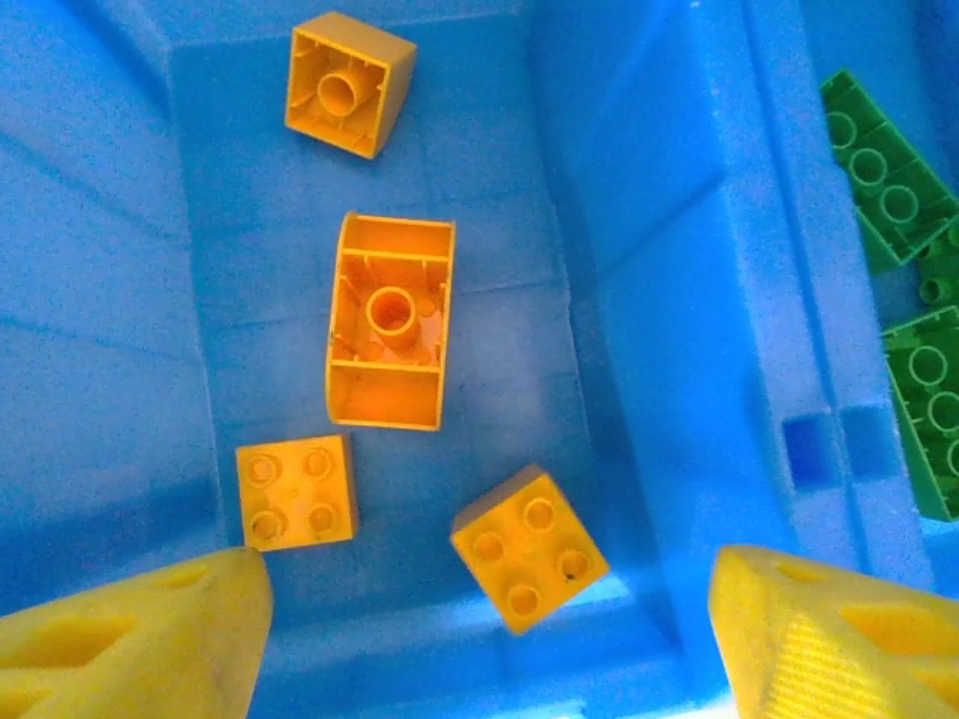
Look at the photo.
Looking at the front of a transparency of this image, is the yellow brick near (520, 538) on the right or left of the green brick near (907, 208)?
Left.

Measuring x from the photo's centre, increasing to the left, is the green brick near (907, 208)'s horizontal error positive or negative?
Negative.

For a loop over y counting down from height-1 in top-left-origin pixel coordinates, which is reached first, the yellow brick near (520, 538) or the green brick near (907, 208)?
The yellow brick.

